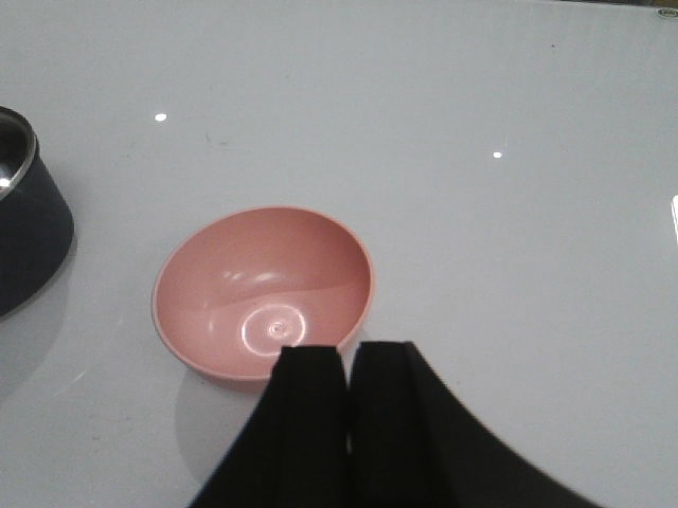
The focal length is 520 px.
(1) Estimate the camera's range to pixel (x=580, y=245).
[A] 40.9 centimeters
[B] 23.4 centimeters
[C] 13.4 centimeters
[D] 7.6 centimeters
Solution: A
(2) Pixel (x=516, y=270) is how far from the camera?
[A] 22.8 centimeters
[B] 39.4 centimeters
Solution: B
(3) distance camera pixel (x=601, y=224)
[A] 120.8 centimeters
[B] 42.2 centimeters
[C] 71.4 centimeters
[D] 204.4 centimeters
Solution: B
(4) How far back from the lens is pixel (x=676, y=204)?
[A] 90.0 centimeters
[B] 43.5 centimeters
[C] 21.0 centimeters
Solution: B
(5) Pixel (x=659, y=84) or pixel (x=518, y=475): which one is farther away from the camera?
[A] pixel (x=518, y=475)
[B] pixel (x=659, y=84)
Solution: B
(6) Where along the depth axis is pixel (x=549, y=80), counting from the camera?
[A] 31.8 centimeters
[B] 103.8 centimeters
[C] 57.4 centimeters
[D] 187.7 centimeters
Solution: C
